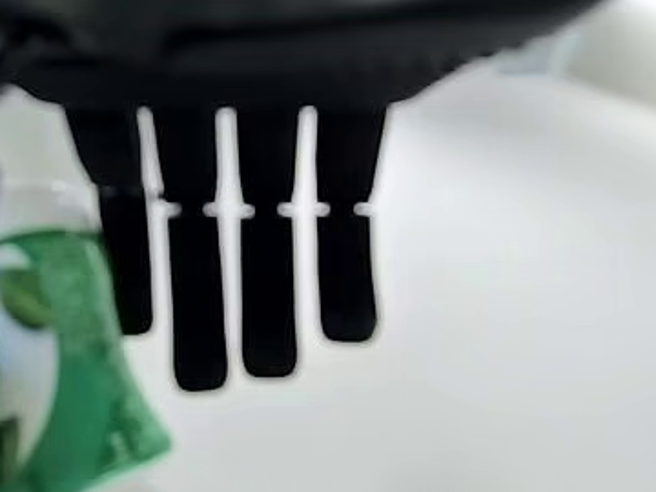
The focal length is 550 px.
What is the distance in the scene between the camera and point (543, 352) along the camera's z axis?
854 mm

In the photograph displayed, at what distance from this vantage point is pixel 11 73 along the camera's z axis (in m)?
0.058

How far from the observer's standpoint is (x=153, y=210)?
119mm

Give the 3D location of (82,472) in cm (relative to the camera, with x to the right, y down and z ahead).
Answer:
(-4.7, 4.3, 10.1)

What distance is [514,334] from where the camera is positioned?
2.871 feet

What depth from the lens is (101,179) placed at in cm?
10.8

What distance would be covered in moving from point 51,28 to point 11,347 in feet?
0.221

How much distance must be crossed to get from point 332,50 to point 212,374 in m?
0.079

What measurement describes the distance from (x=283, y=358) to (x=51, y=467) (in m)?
0.050

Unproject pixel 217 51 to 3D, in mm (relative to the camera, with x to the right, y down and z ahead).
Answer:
(-12, -21, 59)

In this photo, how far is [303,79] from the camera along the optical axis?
7.4 cm

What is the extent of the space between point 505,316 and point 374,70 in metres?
0.881

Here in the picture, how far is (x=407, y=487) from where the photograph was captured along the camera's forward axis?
2.153ft

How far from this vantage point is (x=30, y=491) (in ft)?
0.326

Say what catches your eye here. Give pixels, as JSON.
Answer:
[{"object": "green container", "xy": [48, 390]}]
